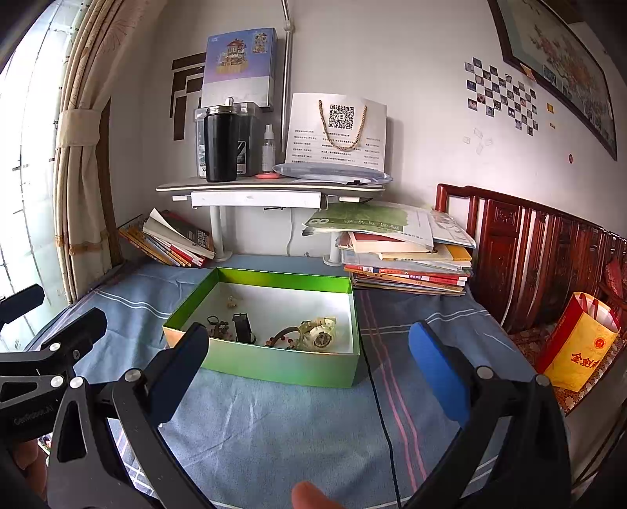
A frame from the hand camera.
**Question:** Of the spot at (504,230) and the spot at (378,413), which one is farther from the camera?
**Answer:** the spot at (504,230)

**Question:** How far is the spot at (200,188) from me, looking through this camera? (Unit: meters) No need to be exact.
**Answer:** 0.41m

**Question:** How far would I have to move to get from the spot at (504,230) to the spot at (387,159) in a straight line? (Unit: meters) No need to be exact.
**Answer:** 0.53m

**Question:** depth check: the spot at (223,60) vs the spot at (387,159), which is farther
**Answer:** the spot at (387,159)

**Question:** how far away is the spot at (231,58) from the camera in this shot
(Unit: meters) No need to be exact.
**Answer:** 0.46m

